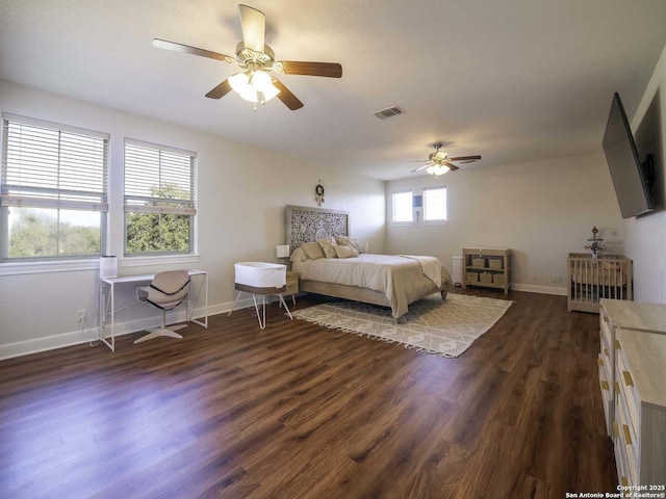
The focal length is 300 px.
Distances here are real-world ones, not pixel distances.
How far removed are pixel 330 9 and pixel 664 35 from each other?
95.2 inches

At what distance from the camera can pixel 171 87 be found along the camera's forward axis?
2945mm

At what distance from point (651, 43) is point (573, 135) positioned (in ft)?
7.52

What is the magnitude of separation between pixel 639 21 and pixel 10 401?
16.6 ft

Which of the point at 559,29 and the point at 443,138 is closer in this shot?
the point at 559,29

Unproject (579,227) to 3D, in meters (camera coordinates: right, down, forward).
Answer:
(4.46, -0.41, 5.38)

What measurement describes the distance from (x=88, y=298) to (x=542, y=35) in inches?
192

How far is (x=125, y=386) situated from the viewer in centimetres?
233

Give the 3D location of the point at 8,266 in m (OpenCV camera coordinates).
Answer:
(-3.09, 0.16, 2.83)

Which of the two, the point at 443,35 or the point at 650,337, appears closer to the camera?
the point at 650,337

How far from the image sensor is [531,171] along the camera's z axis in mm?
5801

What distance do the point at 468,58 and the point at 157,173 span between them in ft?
12.2

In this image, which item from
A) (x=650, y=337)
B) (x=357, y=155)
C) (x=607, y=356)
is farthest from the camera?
(x=357, y=155)

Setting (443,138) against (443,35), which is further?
(443,138)

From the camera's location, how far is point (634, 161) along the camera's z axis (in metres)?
2.34

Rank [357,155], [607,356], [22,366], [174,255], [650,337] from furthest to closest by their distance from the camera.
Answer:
1. [357,155]
2. [174,255]
3. [22,366]
4. [607,356]
5. [650,337]

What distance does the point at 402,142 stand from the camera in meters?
4.62

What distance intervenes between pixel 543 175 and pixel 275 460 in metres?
6.50

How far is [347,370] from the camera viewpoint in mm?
2562

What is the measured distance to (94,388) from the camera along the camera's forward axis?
2295 mm

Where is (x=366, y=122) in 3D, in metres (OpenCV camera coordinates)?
(0.43, -1.63, 3.80)

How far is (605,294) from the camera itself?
14.0 ft

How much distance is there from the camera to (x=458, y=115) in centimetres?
358
